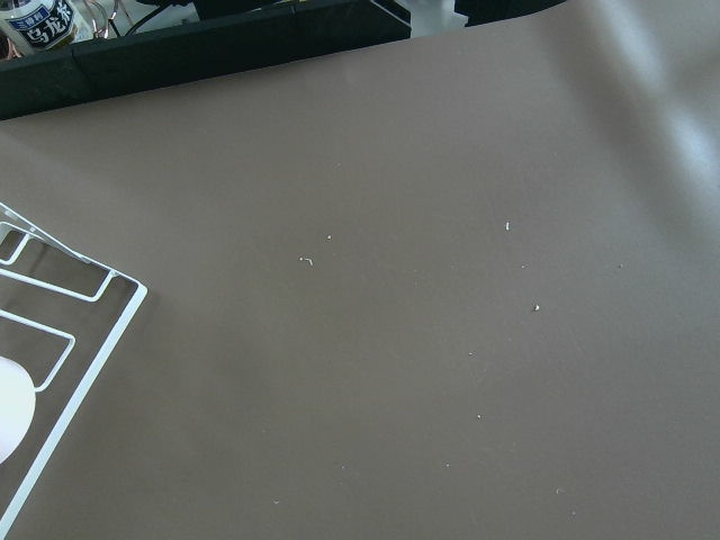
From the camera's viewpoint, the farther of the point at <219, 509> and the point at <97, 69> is the point at <97, 69>.
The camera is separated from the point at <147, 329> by 40 cm.
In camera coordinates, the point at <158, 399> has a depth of 39 cm.
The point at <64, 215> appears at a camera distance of 43 cm.
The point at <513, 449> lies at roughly 38 cm from the camera.
